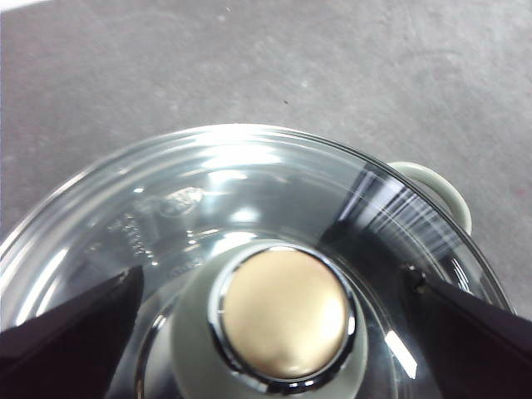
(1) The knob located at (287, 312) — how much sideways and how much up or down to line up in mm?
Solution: 5 millimeters to the right and 3 millimeters down
